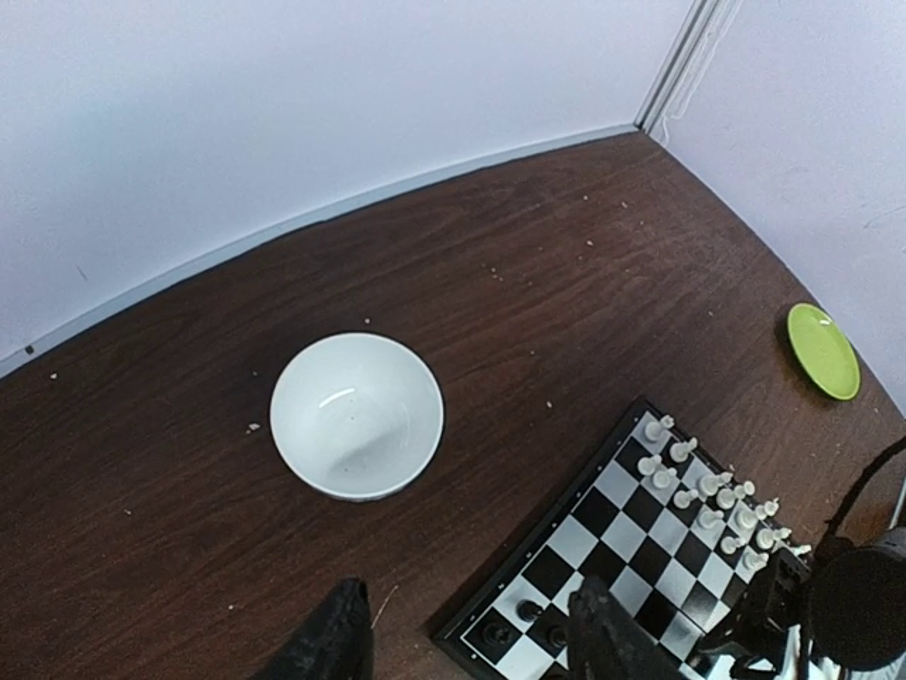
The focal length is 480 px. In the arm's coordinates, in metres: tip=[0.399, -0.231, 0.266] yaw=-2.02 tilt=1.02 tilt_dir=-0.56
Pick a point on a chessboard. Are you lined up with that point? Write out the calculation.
Chessboard: at (617, 527)
Spot straight below the gripper: (404, 622)
Offset right in the picture ≈ 0.165 m
Offset up in the picture ≈ 0.074 m
Picture right, in the arm's axes = (cos(yaw), sin(yaw)) = (cos(-2.02), sin(-2.02)) = (-0.434, -0.901)
Picture up, in the arm's axes = (-sin(yaw), cos(yaw)) = (0.901, -0.434)
Move = offset right * picture right + offset up * picture up = 0.165 * (-0.434, -0.901) + 0.074 * (0.901, -0.434) = (-0.005, -0.181) m
Goal = tip + move = (0.399, -0.231) + (-0.005, -0.181) = (0.394, -0.412) m
Distance to move = sqrt((-0.005)^2 + (-0.181)^2) = 0.181 m
Lined up (within 0.02 m)? 0.181 >= 0.02, so no
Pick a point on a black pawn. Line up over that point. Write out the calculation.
Black pawn: at (527, 609)
Spot straight below the gripper: (404, 622)
Offset right in the picture ≈ 0.086 m
Offset up in the picture ≈ 0.011 m
Picture right, in the arm's axes = (cos(yaw), sin(yaw)) = (cos(-2.02), sin(-2.02)) = (-0.434, -0.901)
Picture up, in the arm's axes = (-sin(yaw), cos(yaw)) = (0.901, -0.434)
Move = offset right * picture right + offset up * picture up = 0.086 * (-0.434, -0.901) + 0.011 * (0.901, -0.434) = (-0.027, -0.082) m
Goal = tip + move = (0.399, -0.231) + (-0.027, -0.082) = (0.372, -0.313) m
Distance to move = sqrt((-0.027)^2 + (-0.082)^2) = 0.086 m
Lined up before moving (within 0.02 m)? 0.086 >= 0.02, so no
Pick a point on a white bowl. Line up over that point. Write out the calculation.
White bowl: at (357, 404)
Spot straight below the gripper: (404, 622)
Offset right in the picture ≈ -0.047 m
Offset up in the picture ≈ 0.157 m
Picture right, in the arm's axes = (cos(yaw), sin(yaw)) = (cos(-2.02), sin(-2.02)) = (-0.434, -0.901)
Picture up, in the arm's axes = (-sin(yaw), cos(yaw)) = (0.901, -0.434)
Move = offset right * picture right + offset up * picture up = -0.047 * (-0.434, -0.901) + 0.157 * (0.901, -0.434) = (0.162, -0.026) m
Goal = tip + move = (0.399, -0.231) + (0.162, -0.026) = (0.561, -0.257) m
Distance to move = sqrt(0.162^2 + (-0.026)^2) = 0.164 m
Lined up before moving (within 0.02 m)? 0.164 >= 0.02, so no
